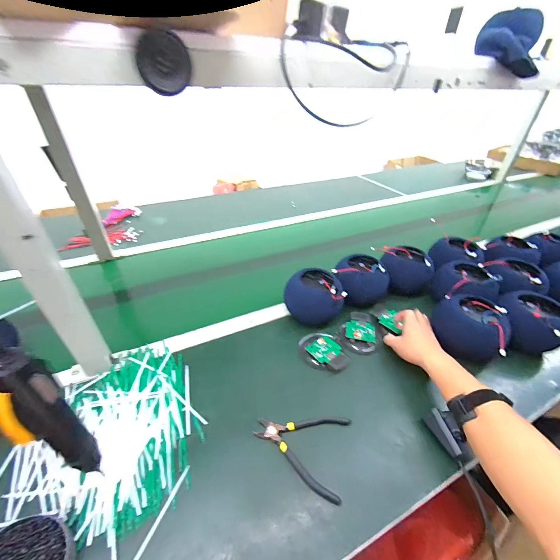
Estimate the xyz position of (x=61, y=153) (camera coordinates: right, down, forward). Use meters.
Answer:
(-0.517, -0.300, 0.649)

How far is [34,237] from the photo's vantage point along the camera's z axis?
1.160 ft

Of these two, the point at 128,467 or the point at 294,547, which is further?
the point at 128,467

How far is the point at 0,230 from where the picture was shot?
32.6cm

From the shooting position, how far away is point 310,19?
0.409 metres

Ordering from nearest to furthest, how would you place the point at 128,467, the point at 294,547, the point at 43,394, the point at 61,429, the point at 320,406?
1. the point at 43,394
2. the point at 61,429
3. the point at 294,547
4. the point at 128,467
5. the point at 320,406

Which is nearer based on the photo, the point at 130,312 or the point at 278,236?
the point at 130,312

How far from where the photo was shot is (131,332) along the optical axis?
0.956 meters

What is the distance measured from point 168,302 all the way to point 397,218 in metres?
0.895

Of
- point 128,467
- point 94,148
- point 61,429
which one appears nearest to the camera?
point 61,429

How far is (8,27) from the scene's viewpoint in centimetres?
28.2

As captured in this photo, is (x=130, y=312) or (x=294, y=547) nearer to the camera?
(x=294, y=547)

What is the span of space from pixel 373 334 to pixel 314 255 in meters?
0.580

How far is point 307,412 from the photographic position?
0.512 m

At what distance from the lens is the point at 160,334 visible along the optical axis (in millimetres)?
1028

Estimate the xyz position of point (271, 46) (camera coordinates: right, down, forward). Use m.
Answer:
(-0.012, -0.326, 0.382)

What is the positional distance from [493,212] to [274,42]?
6.960 ft

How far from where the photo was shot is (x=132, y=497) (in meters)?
0.364

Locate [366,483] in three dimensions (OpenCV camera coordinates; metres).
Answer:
(0.142, 0.335, 0.450)

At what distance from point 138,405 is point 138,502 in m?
0.136

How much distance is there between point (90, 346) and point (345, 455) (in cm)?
48.6

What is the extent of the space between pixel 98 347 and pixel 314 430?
420mm

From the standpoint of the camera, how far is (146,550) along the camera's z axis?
1.096ft
